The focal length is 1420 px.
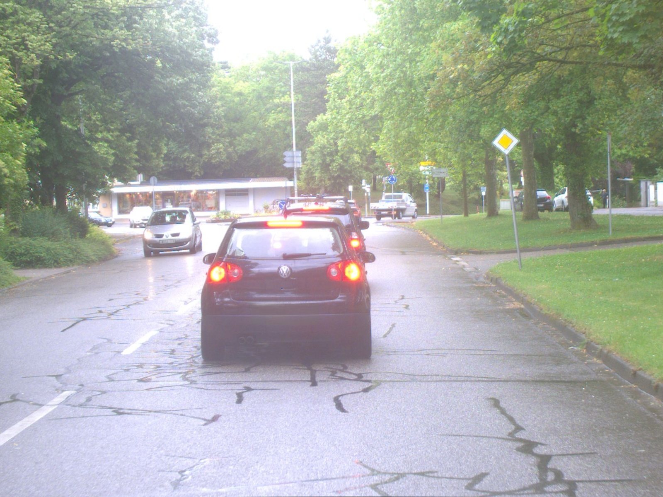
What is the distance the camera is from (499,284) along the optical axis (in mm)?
27389

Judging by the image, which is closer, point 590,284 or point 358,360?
point 358,360

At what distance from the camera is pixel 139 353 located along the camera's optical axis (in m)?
15.3

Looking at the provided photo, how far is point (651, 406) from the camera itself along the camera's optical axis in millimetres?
11062

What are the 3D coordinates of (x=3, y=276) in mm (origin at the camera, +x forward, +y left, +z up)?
(30997, 7139, -612)

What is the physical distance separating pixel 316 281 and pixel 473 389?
220 cm

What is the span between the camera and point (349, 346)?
14.1 meters

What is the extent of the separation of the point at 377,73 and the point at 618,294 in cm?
3875

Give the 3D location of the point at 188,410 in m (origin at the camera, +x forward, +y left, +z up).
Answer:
(10.97, 1.10, -1.24)

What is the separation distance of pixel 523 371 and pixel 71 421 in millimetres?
4748

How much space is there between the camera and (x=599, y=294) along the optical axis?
21.7m

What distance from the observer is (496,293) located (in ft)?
80.9

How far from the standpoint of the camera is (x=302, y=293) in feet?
44.6

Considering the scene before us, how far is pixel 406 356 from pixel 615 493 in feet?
23.0

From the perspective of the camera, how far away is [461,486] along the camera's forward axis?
7.97 m

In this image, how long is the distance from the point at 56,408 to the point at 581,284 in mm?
14040

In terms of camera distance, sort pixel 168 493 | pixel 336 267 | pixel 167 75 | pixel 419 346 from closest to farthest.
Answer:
pixel 168 493, pixel 336 267, pixel 419 346, pixel 167 75

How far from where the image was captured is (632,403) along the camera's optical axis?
442 inches

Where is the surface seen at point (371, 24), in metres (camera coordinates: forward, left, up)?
(69.53, -1.93, 10.90)

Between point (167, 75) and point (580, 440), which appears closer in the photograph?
point (580, 440)

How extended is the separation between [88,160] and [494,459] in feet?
129

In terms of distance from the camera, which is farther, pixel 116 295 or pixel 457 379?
pixel 116 295

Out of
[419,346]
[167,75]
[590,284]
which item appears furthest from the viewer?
[167,75]
